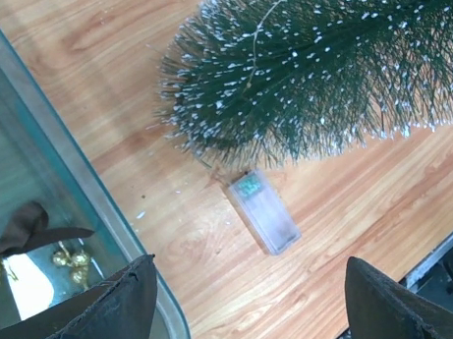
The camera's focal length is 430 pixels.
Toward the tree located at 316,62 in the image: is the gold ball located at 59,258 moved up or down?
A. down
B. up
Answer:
B.
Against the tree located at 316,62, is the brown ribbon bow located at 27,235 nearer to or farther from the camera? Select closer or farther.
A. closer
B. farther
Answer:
B.
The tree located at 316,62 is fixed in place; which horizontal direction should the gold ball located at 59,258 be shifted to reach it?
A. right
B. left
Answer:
A.
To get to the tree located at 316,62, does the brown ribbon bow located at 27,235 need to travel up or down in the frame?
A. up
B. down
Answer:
A.
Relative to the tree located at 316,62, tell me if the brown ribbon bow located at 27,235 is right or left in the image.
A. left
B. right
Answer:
A.
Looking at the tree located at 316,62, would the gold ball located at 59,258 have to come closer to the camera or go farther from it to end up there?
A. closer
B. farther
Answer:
A.
